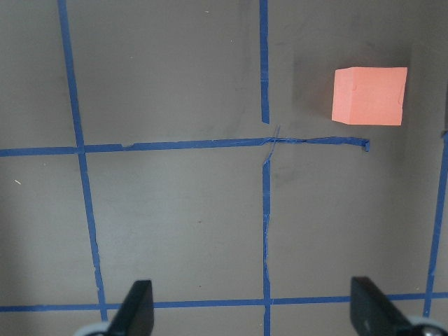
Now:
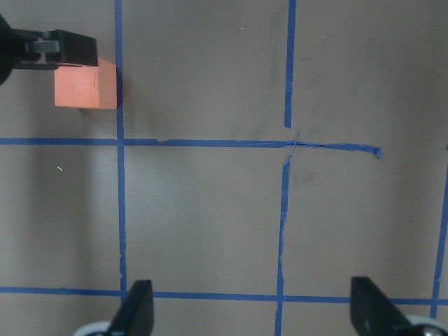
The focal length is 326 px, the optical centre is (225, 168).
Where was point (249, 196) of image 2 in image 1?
[228, 199]
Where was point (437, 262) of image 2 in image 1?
[431, 256]
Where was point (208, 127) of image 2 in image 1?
[177, 127]
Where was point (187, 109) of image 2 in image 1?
[151, 108]
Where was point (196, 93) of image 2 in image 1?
[160, 90]
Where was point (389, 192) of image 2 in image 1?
[379, 187]
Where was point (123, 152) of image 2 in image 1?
[85, 161]
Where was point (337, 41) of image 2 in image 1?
[317, 21]
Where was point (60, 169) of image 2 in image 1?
[18, 182]
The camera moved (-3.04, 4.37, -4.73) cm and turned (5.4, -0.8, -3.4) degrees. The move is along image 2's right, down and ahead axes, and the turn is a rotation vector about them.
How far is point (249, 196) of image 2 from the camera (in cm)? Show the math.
Match in image 1: (228, 199)
Lens distortion: small
Without the rotation = (228, 199) rotated by (-5.4, 0.8, 3.4) degrees = (230, 231)
Disparity in y = 231 - 196 = 35 px
Pixels from centre = 231 - 168 = 63 px
Depth = (focal length * move down - pixels from centre * move ahead) / disparity = (326 * 4.37 - 63 * (-4.73)) / 35 = (1424.62 - (-297.99)) / 35 = 1722.61 / 35 = 49.2 cm
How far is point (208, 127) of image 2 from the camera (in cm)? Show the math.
Match in image 1: (177, 127)
Lens distortion: small
Without the rotation = (177, 127) rotated by (-5.4, 0.8, 3.4) degrees = (184, 155)
Disparity in y = 155 - 127 = 28 px
Pixels from centre = 155 - 168 = -13 px
Depth = (focal length * move down - pixels from centre * move ahead) / disparity = (326 * 4.37 - (-13) * (-4.73)) / 28 = (1424.62 - 61.49) / 28 = 1363.13 / 28 = 48.7 cm
